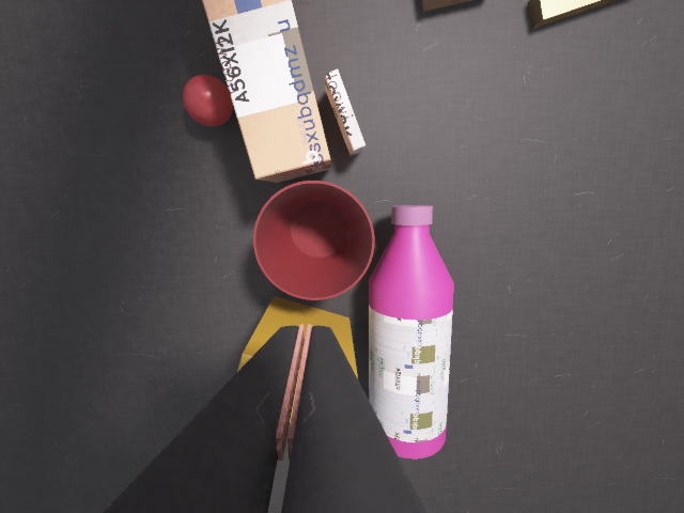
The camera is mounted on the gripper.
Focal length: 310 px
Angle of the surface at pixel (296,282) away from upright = 7 degrees
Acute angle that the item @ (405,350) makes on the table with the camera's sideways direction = 89 degrees
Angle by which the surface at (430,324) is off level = 12 degrees
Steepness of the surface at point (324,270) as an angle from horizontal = 77 degrees
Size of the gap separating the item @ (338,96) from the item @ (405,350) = 4.8 centimetres
